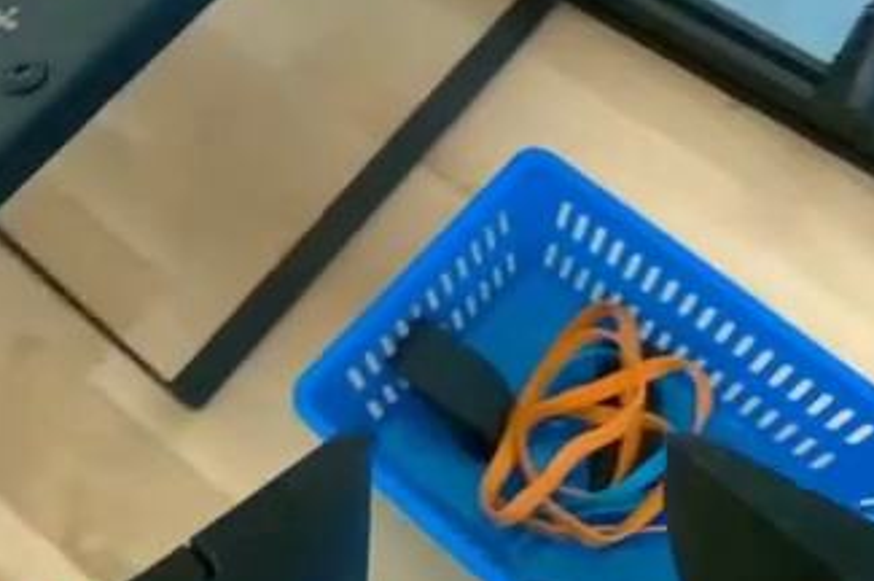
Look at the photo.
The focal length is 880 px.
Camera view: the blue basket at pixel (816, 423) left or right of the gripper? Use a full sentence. Relative to my fingers, the blue basket at pixel (816, 423) is on my right.
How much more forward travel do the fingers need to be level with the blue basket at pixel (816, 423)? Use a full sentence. The fingertips would come level with the blue basket at pixel (816, 423) after a forward move of 5.7 inches.
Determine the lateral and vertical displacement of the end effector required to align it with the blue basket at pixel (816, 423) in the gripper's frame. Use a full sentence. Aligning the claw with the blue basket at pixel (816, 423) in the gripper's own frame takes 4.0 inches to the right and 2.6 inches down.
